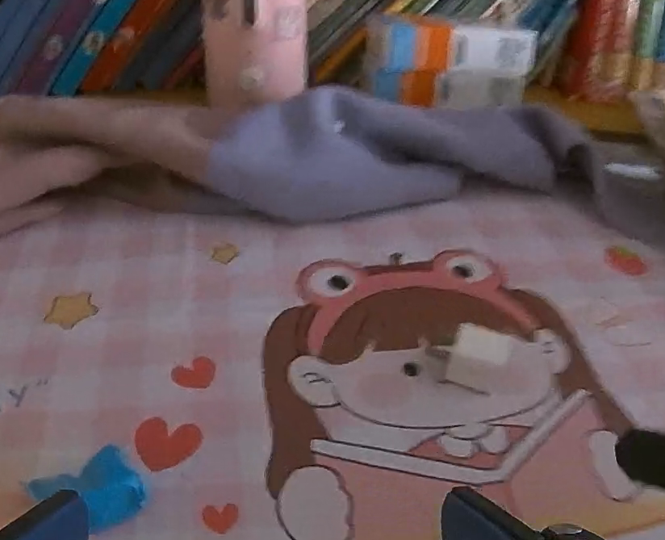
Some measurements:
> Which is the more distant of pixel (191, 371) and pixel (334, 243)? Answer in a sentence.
Between pixel (191, 371) and pixel (334, 243), the more distant from the lens is pixel (334, 243).
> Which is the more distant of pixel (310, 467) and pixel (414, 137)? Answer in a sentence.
Between pixel (310, 467) and pixel (414, 137), the more distant from the lens is pixel (414, 137).
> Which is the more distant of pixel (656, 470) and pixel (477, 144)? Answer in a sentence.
Between pixel (656, 470) and pixel (477, 144), the more distant from the lens is pixel (477, 144).
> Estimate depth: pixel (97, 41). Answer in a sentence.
The distance between the camera and pixel (97, 41) comes out to 50.2 cm.
